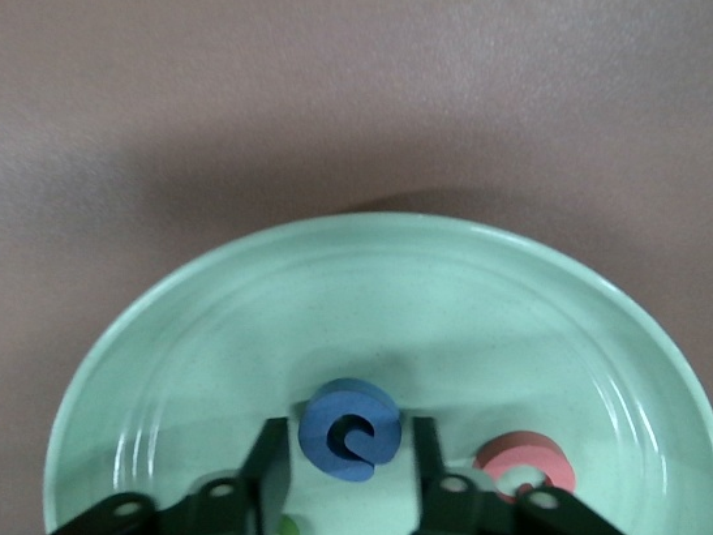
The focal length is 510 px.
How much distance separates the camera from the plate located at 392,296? The depth is 15.0 cm.
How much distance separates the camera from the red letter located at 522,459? The depth is 15.5 cm.
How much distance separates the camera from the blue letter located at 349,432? The depth is 15.2 cm.
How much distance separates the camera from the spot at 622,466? The depth is 15.6 cm.
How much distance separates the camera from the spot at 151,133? The depth is 14.7 cm.
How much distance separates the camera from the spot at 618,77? The depth is 13.2 cm.
